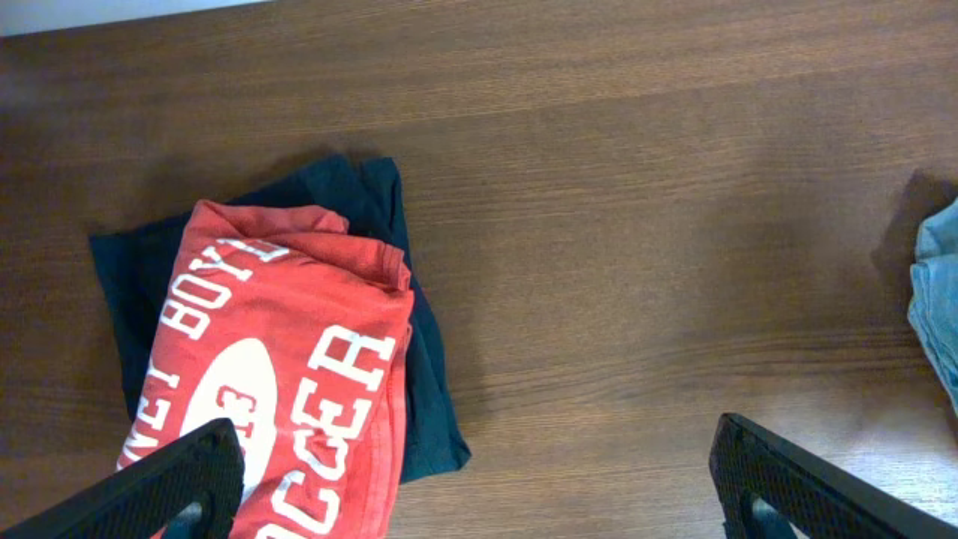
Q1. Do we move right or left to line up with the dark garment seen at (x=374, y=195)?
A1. left

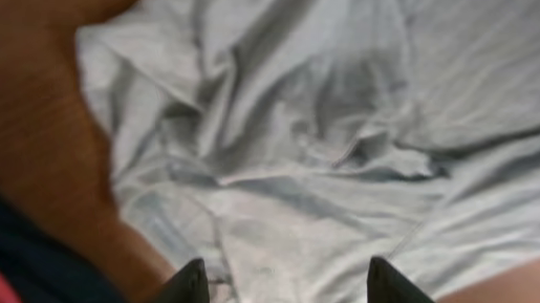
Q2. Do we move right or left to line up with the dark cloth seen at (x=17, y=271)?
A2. left

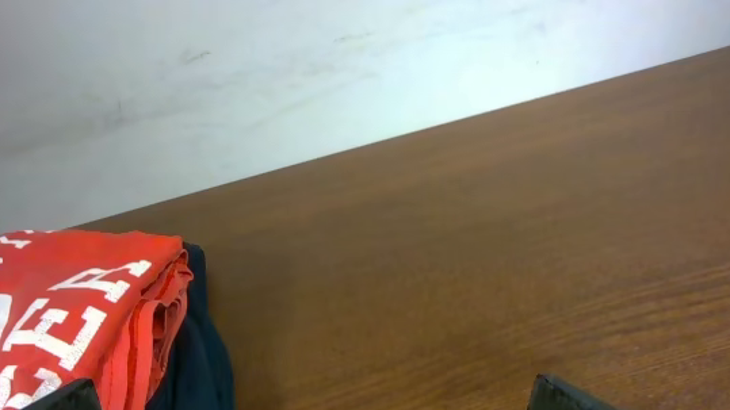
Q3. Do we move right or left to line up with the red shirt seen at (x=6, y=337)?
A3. left

